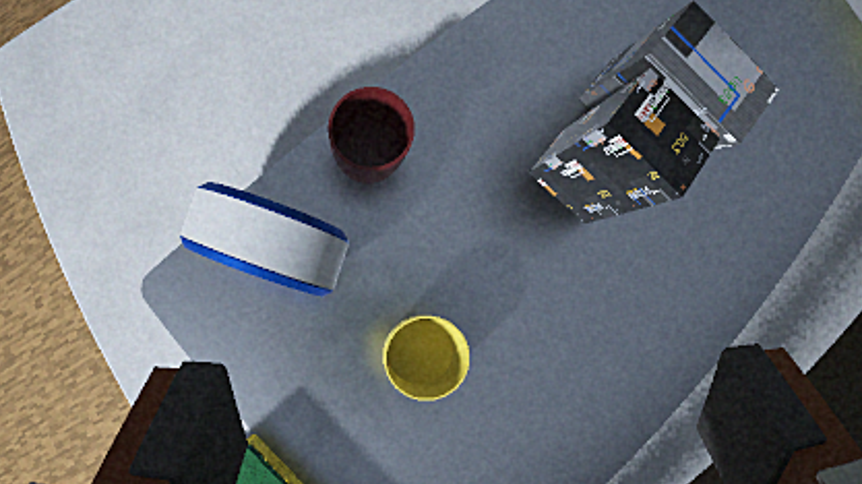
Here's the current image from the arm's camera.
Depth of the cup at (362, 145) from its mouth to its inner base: 5 centimeters
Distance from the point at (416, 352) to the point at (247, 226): 14 centimeters
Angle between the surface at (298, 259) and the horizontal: 34 deg
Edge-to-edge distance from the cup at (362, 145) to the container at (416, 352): 8 centimeters
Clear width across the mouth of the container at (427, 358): 4 centimeters
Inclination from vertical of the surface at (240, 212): 79 deg
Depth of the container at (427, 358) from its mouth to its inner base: 3 centimeters
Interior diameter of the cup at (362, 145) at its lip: 4 centimeters
